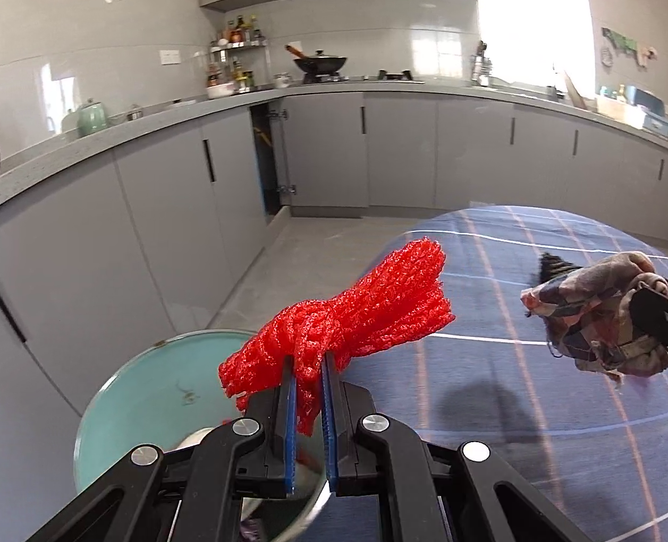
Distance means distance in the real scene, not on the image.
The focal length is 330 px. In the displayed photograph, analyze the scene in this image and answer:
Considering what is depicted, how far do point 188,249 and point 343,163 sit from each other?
42.42 inches

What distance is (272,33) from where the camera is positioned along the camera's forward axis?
1.797 meters

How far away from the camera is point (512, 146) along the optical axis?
1.490 meters

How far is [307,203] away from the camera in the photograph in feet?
6.204

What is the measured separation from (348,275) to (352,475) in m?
1.365

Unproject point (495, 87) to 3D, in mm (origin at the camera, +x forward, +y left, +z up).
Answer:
(1777, -1120, 1235)

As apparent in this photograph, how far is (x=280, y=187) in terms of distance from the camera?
186.2 cm

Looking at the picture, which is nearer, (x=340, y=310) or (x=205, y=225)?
(x=340, y=310)

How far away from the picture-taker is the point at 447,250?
1.205 feet

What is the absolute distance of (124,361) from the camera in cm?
64.9

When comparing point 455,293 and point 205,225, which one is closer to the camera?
point 455,293

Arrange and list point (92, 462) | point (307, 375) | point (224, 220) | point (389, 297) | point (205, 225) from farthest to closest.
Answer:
1. point (224, 220)
2. point (205, 225)
3. point (92, 462)
4. point (389, 297)
5. point (307, 375)

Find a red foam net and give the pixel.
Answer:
(351,315)

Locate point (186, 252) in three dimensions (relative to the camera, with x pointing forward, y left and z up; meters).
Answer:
(0.910, 0.439, 0.056)

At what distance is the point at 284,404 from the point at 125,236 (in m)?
0.737

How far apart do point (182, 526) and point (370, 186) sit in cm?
183.0

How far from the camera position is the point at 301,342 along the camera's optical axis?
4.43 inches

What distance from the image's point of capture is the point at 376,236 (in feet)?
5.631
